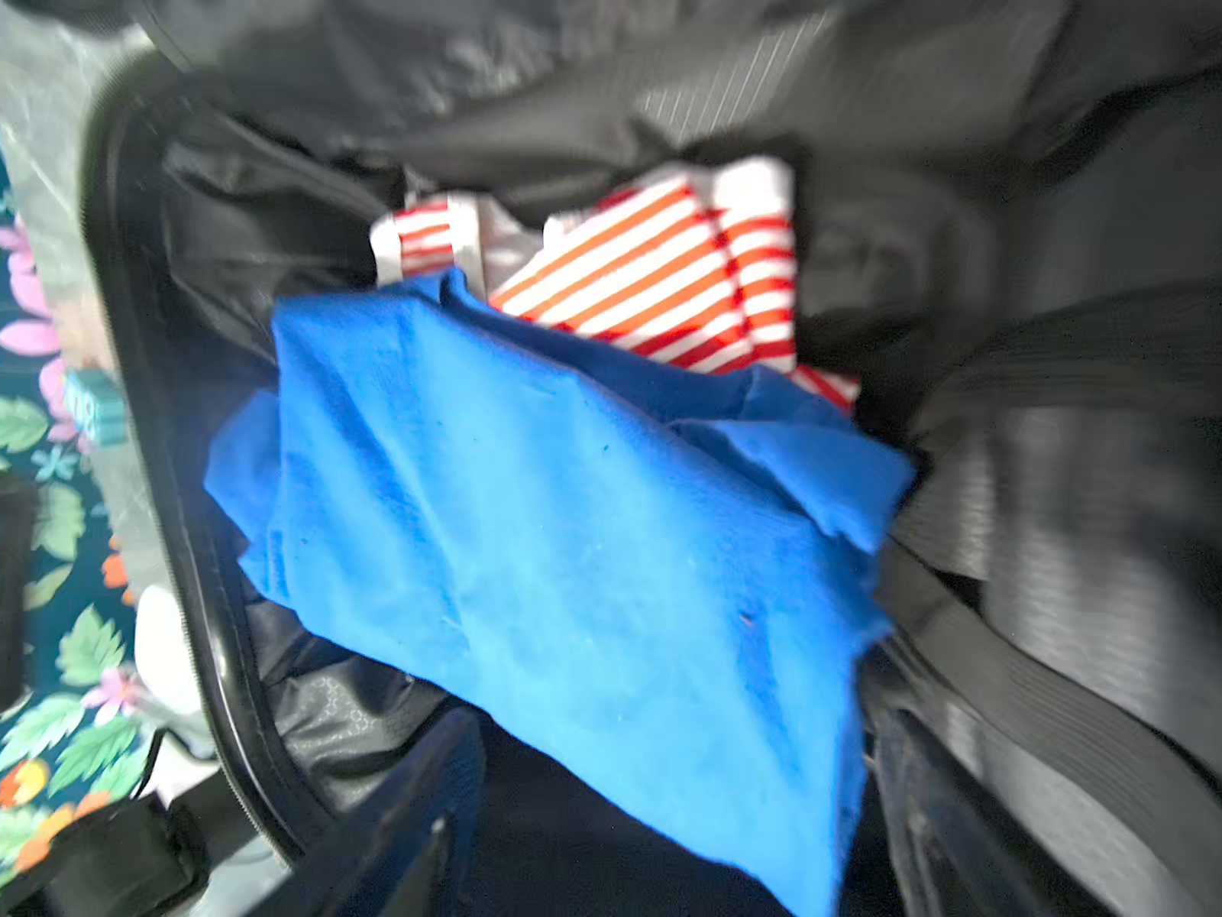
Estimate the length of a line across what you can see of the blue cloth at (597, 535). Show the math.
Actual span ~ 15.4 cm
Edges: (493, 716), (692, 373)
Span in pixels = sqrt((692 - 493)**2 + (716 - 373)**2) = 397 px
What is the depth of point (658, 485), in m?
0.15
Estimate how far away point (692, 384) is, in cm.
17.8
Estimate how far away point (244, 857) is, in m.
0.41
